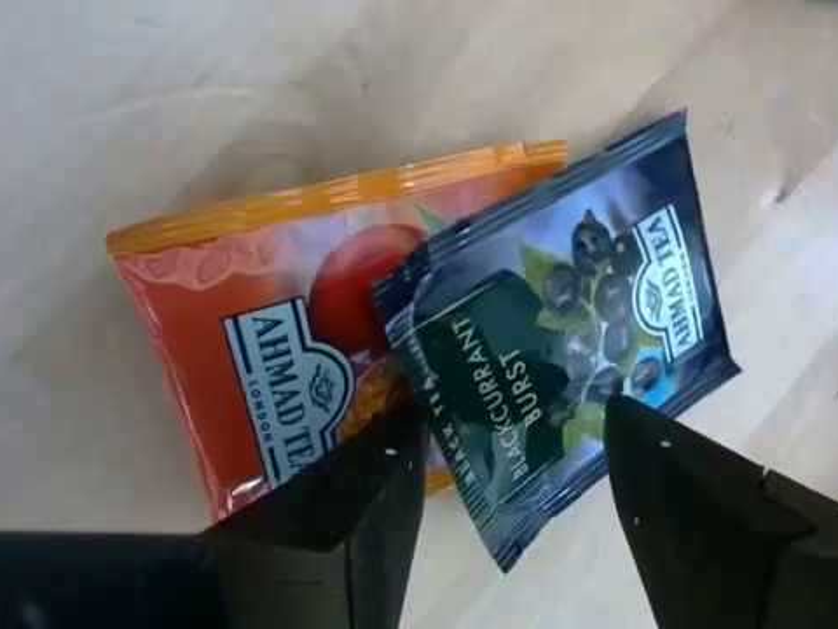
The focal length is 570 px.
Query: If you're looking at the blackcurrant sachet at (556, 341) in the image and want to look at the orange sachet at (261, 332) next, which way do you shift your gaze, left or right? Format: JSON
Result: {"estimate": "left"}
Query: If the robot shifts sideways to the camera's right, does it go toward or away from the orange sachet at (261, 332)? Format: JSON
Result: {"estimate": "away from"}
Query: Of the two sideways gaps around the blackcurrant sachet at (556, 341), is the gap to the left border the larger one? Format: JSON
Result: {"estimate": "yes"}
